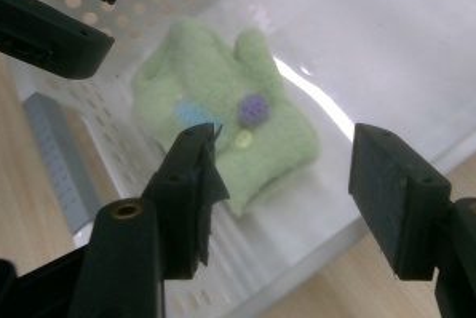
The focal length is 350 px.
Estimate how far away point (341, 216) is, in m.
0.196
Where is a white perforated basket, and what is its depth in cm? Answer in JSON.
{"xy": [427, 27], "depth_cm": 22.3}
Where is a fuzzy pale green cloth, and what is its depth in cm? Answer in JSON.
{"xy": [203, 82], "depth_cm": 18.1}
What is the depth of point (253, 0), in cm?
26.6
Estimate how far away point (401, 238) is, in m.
0.071
